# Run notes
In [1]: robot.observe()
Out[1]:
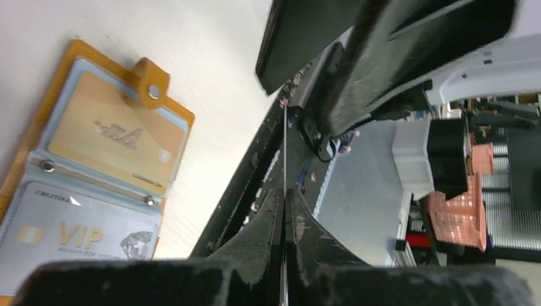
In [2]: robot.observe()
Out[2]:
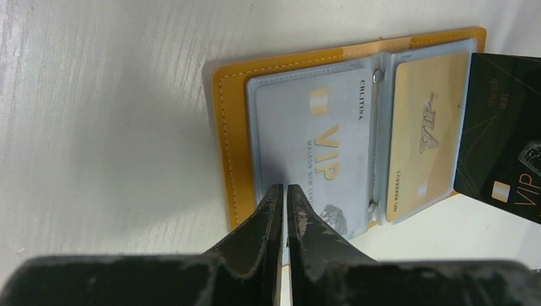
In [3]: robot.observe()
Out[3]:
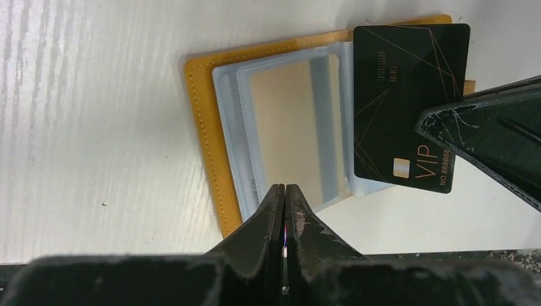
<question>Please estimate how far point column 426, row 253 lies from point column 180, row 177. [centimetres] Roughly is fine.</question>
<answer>21</answer>
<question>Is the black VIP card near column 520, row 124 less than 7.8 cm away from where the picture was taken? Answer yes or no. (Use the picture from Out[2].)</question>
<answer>No</answer>
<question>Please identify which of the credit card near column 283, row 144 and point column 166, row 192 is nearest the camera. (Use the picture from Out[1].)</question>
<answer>point column 166, row 192</answer>
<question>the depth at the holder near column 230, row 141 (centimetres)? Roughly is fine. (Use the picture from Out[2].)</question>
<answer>14</answer>
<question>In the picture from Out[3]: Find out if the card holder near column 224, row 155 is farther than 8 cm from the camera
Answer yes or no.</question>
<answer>Yes</answer>
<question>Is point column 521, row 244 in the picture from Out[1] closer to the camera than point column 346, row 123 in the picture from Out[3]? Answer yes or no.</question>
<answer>No</answer>
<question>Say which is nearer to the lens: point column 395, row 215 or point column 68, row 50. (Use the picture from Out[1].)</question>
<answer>point column 68, row 50</answer>
